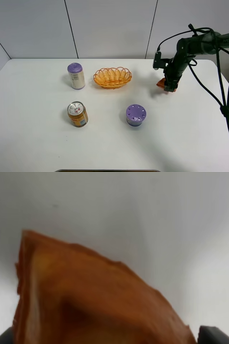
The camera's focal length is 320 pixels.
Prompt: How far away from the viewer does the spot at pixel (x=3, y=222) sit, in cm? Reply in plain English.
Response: 11.9 cm or so.

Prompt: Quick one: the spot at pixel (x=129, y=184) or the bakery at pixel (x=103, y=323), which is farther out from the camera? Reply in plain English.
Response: The spot at pixel (x=129, y=184) is more distant.

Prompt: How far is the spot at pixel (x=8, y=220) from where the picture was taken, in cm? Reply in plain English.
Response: Approximately 11.9 cm.

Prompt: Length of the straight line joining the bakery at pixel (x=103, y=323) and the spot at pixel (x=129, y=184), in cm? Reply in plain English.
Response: Roughly 5.9 cm.

